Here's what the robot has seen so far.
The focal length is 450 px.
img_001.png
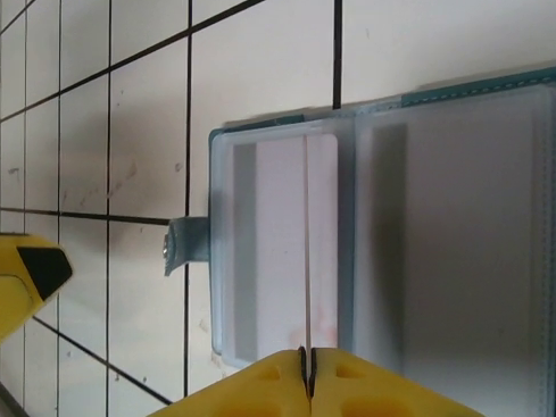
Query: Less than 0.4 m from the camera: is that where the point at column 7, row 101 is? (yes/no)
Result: no
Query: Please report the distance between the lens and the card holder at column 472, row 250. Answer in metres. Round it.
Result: It's roughly 0.12 m from the lens.
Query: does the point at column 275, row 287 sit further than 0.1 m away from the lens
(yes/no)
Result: yes
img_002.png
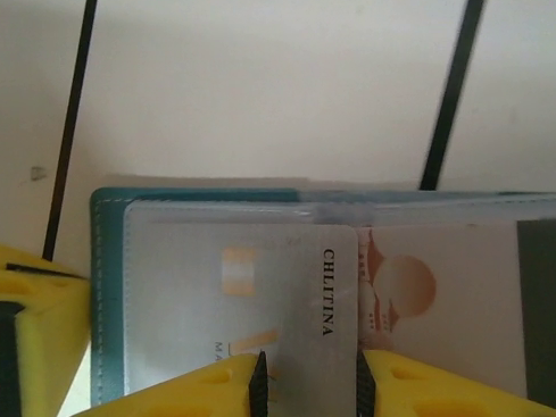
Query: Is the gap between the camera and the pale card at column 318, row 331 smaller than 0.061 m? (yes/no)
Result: no
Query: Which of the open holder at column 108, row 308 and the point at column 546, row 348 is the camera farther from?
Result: The open holder at column 108, row 308 is the farther one.
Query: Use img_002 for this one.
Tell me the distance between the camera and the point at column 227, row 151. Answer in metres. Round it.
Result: The depth is 0.11 m.
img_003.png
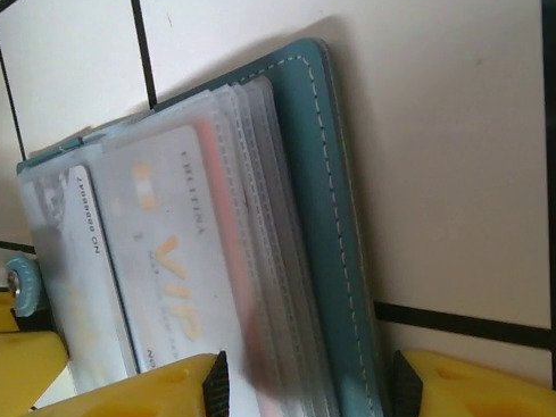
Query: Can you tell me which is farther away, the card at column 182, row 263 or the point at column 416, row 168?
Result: Probably the card at column 182, row 263.
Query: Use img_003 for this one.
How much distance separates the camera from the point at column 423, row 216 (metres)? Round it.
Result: 0.08 m.
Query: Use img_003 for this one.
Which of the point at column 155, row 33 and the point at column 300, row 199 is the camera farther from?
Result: Probably the point at column 155, row 33.
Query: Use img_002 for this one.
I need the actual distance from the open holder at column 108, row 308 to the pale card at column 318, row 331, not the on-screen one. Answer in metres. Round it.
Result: Close to 0.06 m.
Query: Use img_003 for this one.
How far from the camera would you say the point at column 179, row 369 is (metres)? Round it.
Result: The camera is 0.08 m from the point at column 179, row 369.
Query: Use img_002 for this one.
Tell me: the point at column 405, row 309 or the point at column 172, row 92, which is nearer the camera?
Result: It's the point at column 405, row 309.
